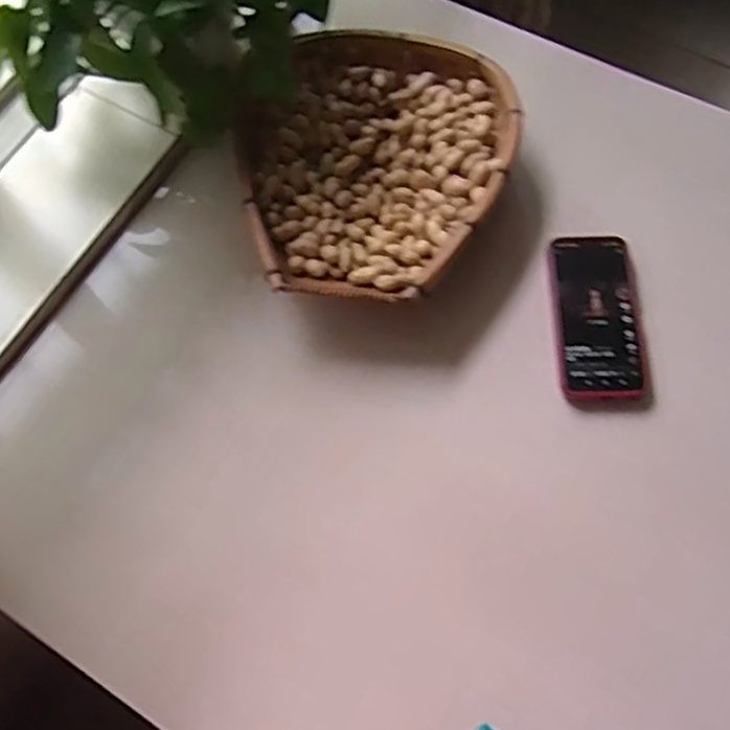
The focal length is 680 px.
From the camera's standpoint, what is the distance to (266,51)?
0.620 meters

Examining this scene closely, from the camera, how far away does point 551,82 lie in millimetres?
907

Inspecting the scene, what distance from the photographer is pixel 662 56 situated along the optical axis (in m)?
1.853

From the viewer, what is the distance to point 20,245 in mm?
751

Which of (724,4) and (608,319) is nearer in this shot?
(608,319)

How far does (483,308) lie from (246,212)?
0.800 ft

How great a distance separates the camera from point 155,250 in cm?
102.8

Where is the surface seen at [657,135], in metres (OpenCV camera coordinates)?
(0.393, -0.308, 0.919)

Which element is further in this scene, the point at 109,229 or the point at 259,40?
the point at 109,229

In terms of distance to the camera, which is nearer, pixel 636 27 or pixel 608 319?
pixel 608 319

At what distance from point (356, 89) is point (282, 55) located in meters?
0.113

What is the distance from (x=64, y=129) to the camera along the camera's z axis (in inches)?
31.91

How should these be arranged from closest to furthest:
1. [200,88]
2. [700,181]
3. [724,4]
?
[200,88], [700,181], [724,4]

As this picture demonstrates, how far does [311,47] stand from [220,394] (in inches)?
14.80

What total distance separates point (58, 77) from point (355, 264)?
305 millimetres

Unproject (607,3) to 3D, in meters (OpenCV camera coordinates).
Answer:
(0.650, -0.970, 1.836)

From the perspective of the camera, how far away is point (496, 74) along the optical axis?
69.3 cm

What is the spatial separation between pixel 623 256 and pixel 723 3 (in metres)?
1.457

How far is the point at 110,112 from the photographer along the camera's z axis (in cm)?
90.3

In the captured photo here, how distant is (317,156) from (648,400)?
40.5 centimetres

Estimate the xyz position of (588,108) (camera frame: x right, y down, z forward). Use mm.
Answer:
(300, -345, 919)

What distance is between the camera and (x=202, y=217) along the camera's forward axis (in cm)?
93.0

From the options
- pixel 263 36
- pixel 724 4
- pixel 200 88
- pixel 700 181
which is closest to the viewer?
pixel 263 36
